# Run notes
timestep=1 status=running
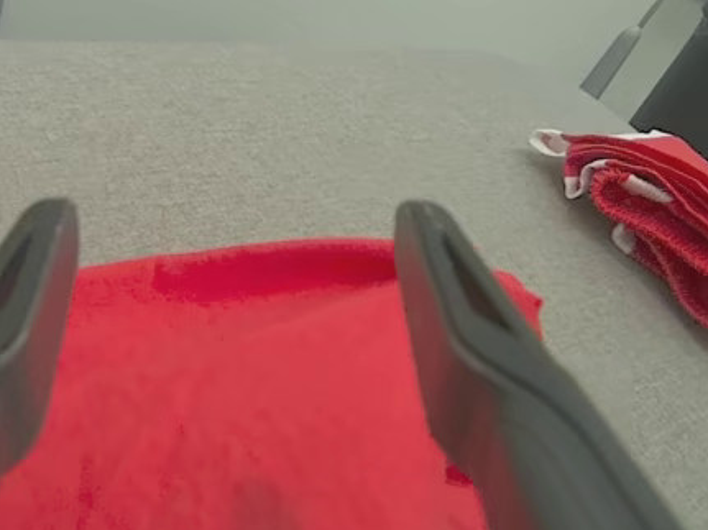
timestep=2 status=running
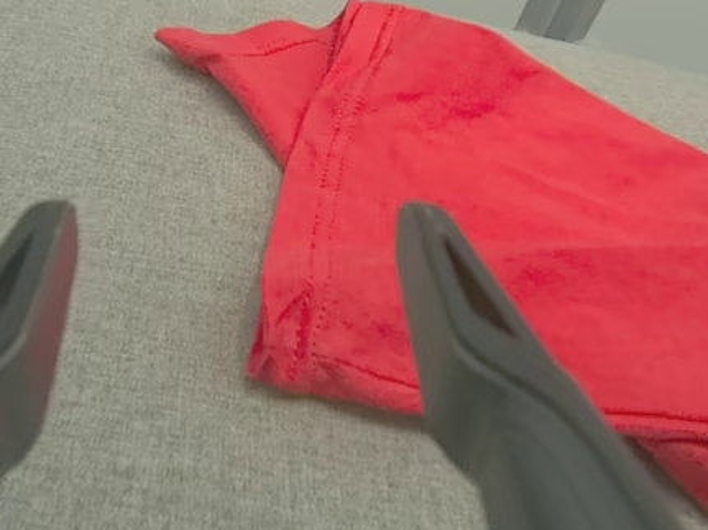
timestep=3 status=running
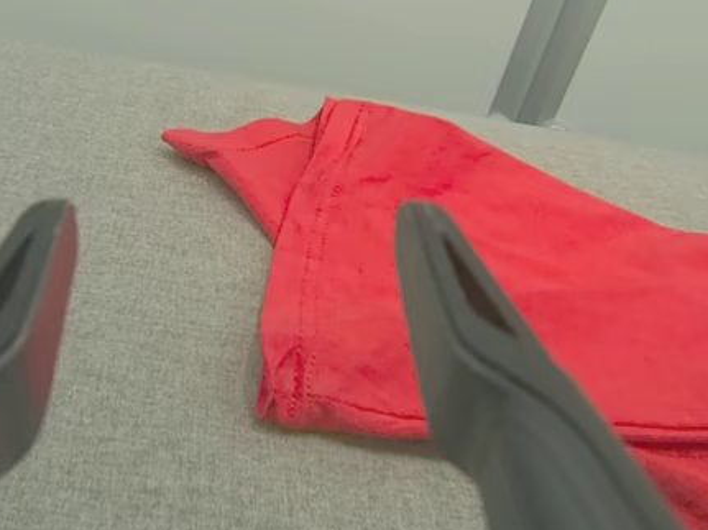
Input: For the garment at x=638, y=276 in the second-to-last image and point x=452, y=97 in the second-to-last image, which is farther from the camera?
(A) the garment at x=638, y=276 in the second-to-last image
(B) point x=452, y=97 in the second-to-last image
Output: (B)
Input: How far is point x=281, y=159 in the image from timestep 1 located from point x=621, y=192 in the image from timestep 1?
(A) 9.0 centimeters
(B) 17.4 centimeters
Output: (B)
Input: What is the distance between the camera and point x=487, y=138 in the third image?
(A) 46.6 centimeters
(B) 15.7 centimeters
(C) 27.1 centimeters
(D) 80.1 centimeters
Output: (A)
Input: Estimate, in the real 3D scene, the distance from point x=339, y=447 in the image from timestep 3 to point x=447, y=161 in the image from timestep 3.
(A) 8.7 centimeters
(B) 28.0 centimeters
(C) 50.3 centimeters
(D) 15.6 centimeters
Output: (D)
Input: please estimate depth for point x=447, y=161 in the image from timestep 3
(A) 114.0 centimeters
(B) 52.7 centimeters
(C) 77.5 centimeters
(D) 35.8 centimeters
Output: (D)
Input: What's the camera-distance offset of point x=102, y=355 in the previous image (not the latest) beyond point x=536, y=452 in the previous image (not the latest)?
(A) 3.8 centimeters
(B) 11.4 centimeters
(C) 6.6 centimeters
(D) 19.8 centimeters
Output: (B)
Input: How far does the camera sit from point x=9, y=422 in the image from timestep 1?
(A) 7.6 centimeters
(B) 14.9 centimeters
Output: (A)
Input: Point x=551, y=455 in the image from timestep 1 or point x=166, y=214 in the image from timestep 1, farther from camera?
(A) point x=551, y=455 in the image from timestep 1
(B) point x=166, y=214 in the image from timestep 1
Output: (B)
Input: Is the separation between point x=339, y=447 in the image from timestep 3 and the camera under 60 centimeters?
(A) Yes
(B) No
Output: (A)
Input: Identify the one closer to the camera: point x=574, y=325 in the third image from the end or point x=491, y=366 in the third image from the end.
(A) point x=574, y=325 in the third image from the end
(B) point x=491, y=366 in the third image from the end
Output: (B)
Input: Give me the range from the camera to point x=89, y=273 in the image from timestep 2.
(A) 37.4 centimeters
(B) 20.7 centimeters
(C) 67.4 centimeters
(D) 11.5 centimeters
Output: (B)
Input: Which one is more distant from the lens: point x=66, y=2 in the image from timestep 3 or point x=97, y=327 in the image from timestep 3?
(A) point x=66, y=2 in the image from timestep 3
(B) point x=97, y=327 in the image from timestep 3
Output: (A)
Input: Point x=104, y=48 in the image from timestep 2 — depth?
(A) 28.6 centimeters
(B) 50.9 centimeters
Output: (A)
